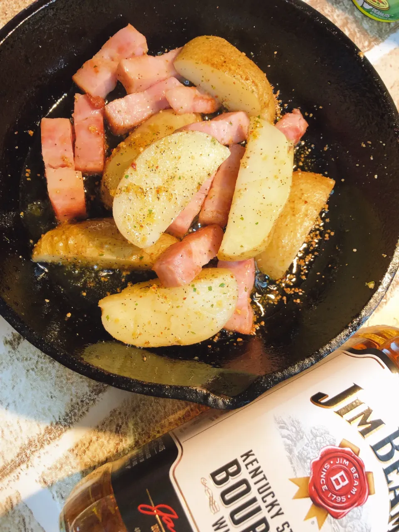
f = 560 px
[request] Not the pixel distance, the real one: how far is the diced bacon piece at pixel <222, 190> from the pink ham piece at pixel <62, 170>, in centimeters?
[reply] They're about 6.2cm apart.
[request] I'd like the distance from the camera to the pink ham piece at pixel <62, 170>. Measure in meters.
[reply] Maybe 0.214m.
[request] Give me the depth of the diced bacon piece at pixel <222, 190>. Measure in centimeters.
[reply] The diced bacon piece at pixel <222, 190> sits about 21.7cm away.
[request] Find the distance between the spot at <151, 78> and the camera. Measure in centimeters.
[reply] The spot at <151, 78> sits about 22.3cm away.
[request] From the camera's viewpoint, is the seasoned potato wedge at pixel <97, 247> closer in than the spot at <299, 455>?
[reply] no
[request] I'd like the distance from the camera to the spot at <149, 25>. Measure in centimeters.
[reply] Roughly 22.6cm.
